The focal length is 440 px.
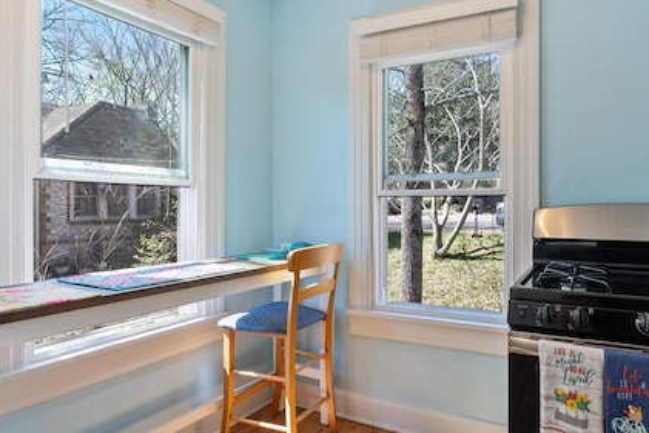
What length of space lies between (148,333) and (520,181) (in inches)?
71.7

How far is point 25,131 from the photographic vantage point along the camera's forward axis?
1749 millimetres

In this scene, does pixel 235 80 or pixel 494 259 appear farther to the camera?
pixel 235 80

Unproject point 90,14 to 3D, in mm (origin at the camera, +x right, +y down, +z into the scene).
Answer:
(-946, -835, 1969)

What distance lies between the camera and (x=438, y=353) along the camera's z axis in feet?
7.15

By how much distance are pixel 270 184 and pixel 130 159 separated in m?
0.83

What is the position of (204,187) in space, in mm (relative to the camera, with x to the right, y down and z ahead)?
(-597, -153, 2382)

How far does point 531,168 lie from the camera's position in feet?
6.23

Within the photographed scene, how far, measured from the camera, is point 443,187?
2.23 meters

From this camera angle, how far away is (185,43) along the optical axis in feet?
7.65

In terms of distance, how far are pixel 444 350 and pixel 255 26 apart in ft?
6.86

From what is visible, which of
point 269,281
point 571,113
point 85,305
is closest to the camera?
point 85,305

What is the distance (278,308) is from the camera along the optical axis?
7.16 ft

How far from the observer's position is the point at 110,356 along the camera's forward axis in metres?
1.94

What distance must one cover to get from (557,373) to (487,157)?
1162 mm

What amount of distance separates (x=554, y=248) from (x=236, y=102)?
5.99 ft

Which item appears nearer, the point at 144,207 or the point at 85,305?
the point at 85,305

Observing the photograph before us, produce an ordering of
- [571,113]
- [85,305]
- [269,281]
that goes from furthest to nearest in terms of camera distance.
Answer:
[269,281] > [571,113] > [85,305]

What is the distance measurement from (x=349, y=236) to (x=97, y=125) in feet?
4.18

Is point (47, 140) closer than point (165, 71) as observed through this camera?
Yes

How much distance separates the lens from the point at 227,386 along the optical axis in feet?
7.26

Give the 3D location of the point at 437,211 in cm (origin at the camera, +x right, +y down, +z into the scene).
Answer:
(60, -3, 227)

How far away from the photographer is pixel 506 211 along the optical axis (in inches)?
78.8
